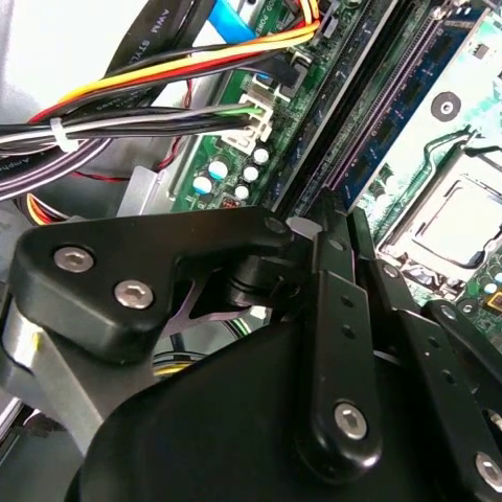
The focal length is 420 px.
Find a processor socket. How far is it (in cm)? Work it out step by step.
Pixel: (475, 203)
Endpoints: (426, 267), (500, 167)
Size in the image = √((500 − 426)² + (267 − 167)²) = 124 px
Physical size ≈ 5.5 cm
Depth = focal length × physical size / size in the image = 420 × 5.5 / 124 = 18.6 cm
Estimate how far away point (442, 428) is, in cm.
7.0
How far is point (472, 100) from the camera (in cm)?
16.4
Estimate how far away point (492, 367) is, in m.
0.101
